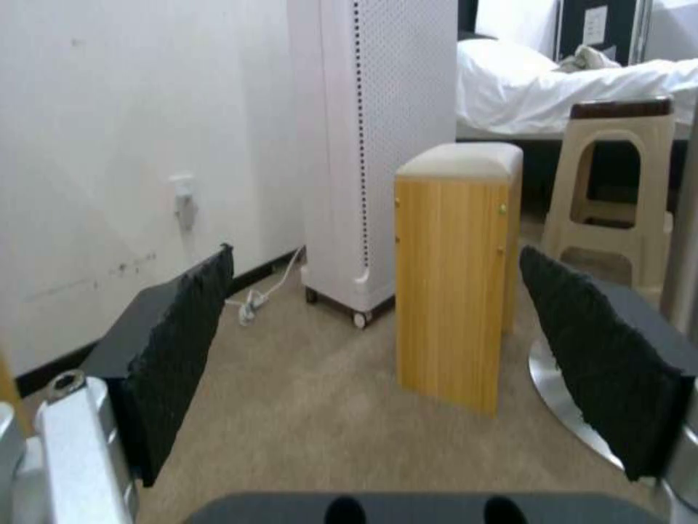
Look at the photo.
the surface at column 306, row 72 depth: 1009 millimetres
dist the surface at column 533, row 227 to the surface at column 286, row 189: 1141 millimetres
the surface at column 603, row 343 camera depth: 87 millimetres
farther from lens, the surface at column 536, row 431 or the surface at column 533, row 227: the surface at column 533, row 227
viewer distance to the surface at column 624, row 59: 3381 millimetres
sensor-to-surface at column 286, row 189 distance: 1494 millimetres
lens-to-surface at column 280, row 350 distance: 1053 millimetres
